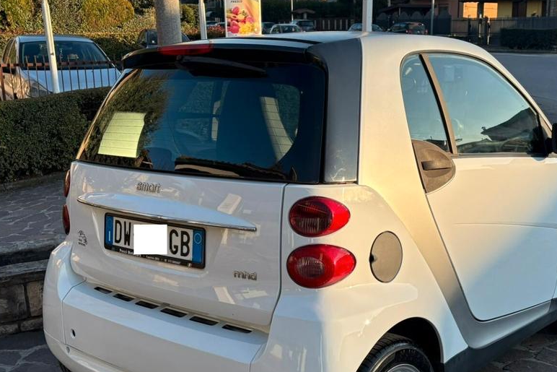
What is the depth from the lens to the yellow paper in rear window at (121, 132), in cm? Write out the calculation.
Opposite edges: (126, 111), (116, 157)
Actual size across the view ≈ 20.9 cm
Apparent size = sqrt((126 - 116)^2 + (157 - 111)^2) = 47 px
Focal length ≈ 690 px
Distance from the camera = focal length * actual size / apparent size = 690 * 20.9 / 47 = 306.8 cm
